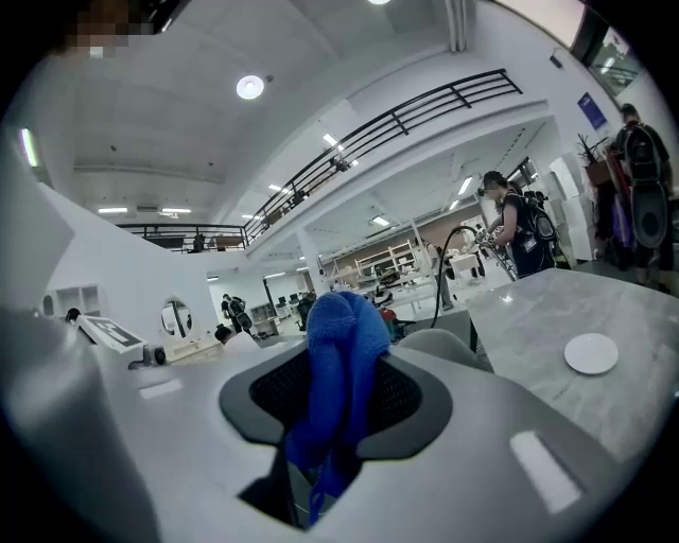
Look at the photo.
1. How far off is the spot at (333, 194) from whoever took this picture in cm? Tell me briefly.
The spot at (333, 194) is at a depth of 280 centimetres.
2. The spot at (347, 179) or the spot at (405, 343), farther from camera? Use a full sentence.
Seen from the camera, of the spot at (347, 179) and the spot at (405, 343) the further one is the spot at (347, 179).
3. Quick one: depth of the spot at (357, 184) in cm? Use a full sentence.
The spot at (357, 184) lies at roughly 256 centimetres from the camera.
4. Camera distance of the spot at (373, 164) in cm? Use a full sentence.
The camera is separated from the spot at (373, 164) by 230 centimetres.
5. Say how far the spot at (405, 343) is from the spot at (333, 194). Give it in cm. Use a full sentence.
A straight line from the spot at (405, 343) to the spot at (333, 194) would be 277 centimetres long.
6. How much distance separates the camera from the spot at (398, 162) in cm? Use a full sentence.
Along the camera's viewing axis, the spot at (398, 162) is 217 centimetres out.
7. please estimate depth for the spot at (420, 268)
Give it in cm. Answer in a sentence.
The distance between the camera and the spot at (420, 268) comes out to 246 centimetres.
